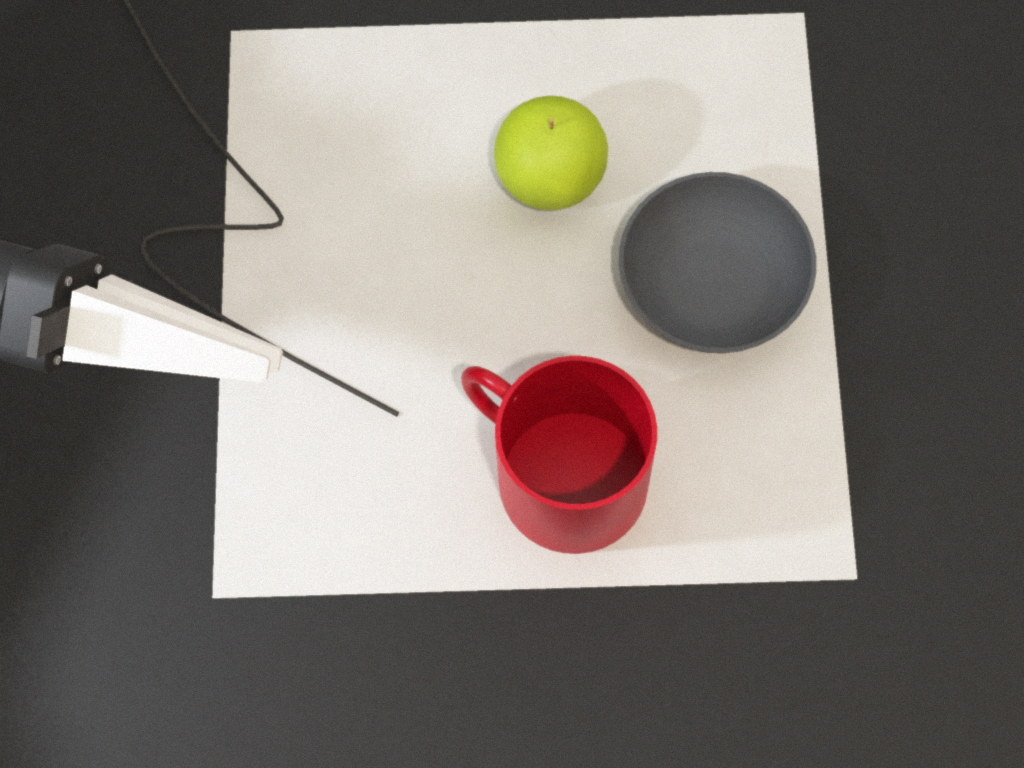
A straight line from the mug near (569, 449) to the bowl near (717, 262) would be fifteen centimetres long.
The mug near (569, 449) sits one hundred nine centimetres from the camera.
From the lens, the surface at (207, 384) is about one hundred eleven centimetres away.
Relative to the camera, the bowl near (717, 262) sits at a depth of one hundred thirteen centimetres.
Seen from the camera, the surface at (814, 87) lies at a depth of one hundred eighteen centimetres.
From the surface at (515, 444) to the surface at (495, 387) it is eight centimetres.
